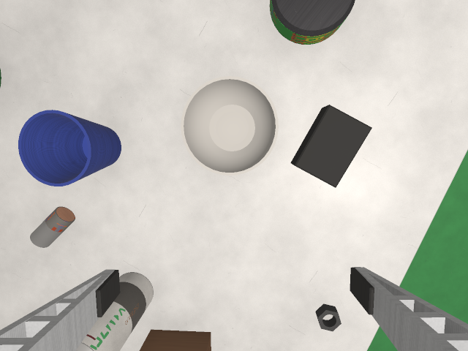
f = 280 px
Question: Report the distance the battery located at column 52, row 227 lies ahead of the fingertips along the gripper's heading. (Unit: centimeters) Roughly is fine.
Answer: 21 centimeters.

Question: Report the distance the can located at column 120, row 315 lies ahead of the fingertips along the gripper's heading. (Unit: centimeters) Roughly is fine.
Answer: 15 centimeters.

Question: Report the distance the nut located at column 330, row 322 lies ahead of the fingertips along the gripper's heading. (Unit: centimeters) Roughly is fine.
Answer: 20 centimeters.

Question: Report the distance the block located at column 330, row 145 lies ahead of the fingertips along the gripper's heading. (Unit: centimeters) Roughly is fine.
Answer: 17 centimeters.

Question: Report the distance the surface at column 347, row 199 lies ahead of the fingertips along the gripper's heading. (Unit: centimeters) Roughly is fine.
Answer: 21 centimeters.

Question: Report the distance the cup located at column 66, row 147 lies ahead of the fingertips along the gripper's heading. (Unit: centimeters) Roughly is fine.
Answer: 20 centimeters.

